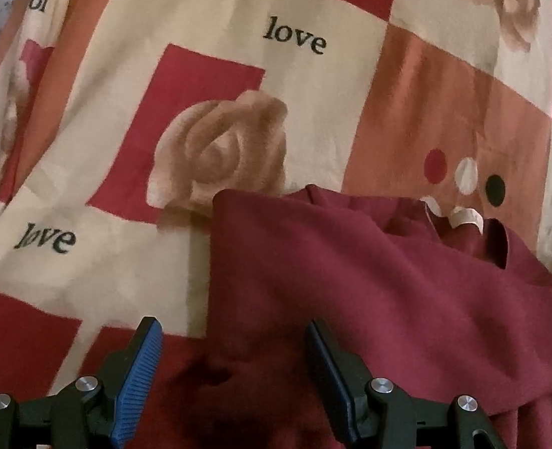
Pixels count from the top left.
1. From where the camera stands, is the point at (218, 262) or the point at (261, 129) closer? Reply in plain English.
That's the point at (218, 262).
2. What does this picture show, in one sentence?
A piece of maroon cloth lies on a patterned fabric printed with roses, colored blocks and the word "love", with dark gripper fingers in the foreground.
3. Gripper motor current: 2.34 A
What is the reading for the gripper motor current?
2.34 A
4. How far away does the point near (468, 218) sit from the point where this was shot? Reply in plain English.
23.6 cm, roughly.
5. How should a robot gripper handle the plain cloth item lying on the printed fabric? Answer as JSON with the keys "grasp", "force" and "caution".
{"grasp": "pinch a raised fold or edge", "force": "gentle but firm", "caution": "avoid catching the fabric underneath"}
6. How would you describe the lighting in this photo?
Soft and fairly dim
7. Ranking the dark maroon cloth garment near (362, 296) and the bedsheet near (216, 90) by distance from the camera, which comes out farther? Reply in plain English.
The bedsheet, I'd say.
